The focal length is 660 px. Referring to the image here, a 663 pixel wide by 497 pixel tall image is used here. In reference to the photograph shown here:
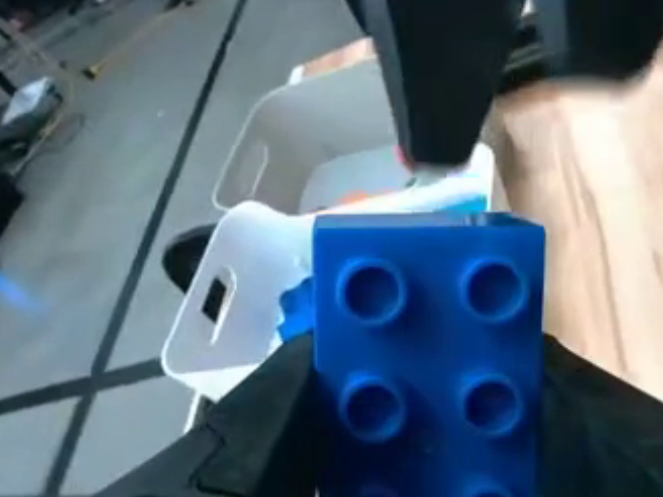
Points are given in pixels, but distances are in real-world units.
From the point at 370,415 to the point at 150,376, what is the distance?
1974 millimetres

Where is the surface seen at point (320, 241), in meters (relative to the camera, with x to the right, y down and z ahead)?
(-0.001, -0.001, 0.087)

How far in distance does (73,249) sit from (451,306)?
9.670 ft

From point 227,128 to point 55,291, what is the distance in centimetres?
96.2

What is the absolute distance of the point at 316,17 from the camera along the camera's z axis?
3.098 m

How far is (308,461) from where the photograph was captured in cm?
8.2

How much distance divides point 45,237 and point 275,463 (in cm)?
329.1

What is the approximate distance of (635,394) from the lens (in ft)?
0.263

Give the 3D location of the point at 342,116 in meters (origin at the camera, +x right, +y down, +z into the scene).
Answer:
(0.010, -0.110, 0.544)

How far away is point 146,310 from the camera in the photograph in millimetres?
2208

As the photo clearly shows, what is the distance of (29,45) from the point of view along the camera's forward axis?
503.6cm

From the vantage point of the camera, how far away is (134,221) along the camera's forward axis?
8.854 ft

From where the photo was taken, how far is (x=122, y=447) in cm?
181.2

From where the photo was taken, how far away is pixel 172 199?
263.2 centimetres

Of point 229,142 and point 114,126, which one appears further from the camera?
point 114,126

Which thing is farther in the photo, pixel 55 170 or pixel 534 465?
pixel 55 170

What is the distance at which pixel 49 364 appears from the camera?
229.5 cm

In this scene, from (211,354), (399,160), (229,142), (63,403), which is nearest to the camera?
(211,354)

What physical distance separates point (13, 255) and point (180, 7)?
211.1 centimetres

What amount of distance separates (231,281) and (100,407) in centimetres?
172.6

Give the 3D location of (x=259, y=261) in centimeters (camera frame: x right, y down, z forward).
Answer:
(-5.0, 0.9, 46.4)

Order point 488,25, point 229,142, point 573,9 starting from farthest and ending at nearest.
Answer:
point 229,142 > point 488,25 > point 573,9

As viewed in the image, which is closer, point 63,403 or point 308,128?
point 308,128
